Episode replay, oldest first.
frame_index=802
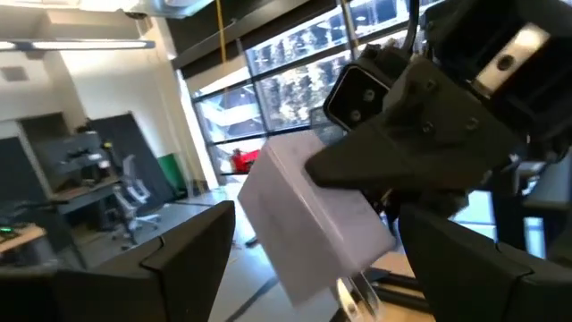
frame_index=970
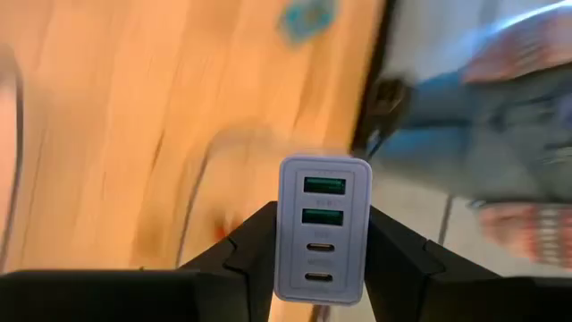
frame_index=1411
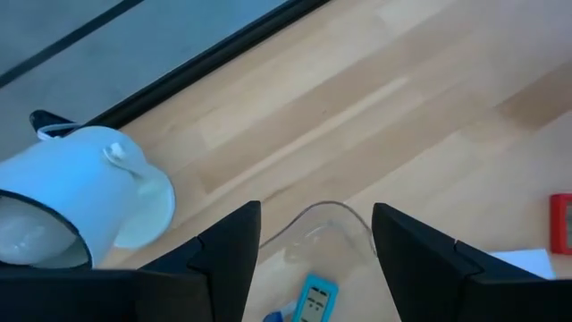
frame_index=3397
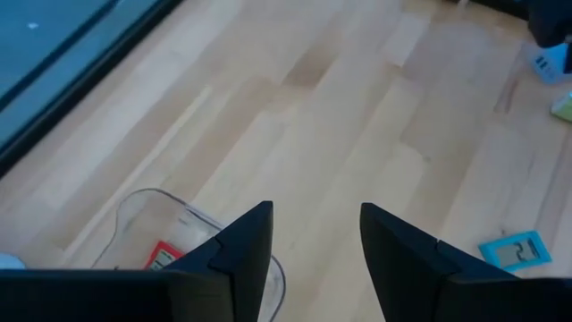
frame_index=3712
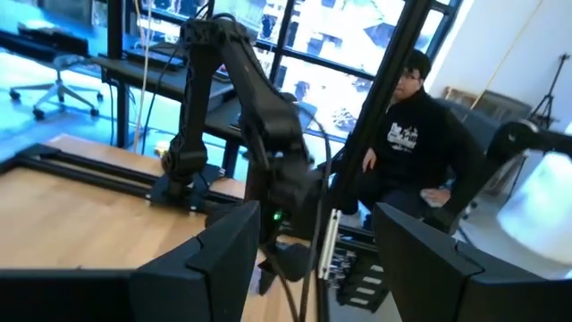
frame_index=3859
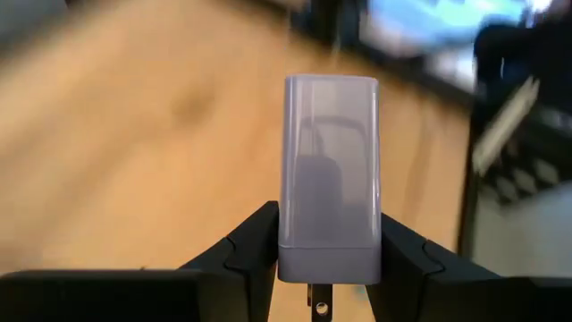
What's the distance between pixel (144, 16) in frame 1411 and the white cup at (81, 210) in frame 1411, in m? 1.65
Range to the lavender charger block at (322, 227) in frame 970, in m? 0.09
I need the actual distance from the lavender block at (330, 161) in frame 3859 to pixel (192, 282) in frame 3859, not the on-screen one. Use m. 0.05
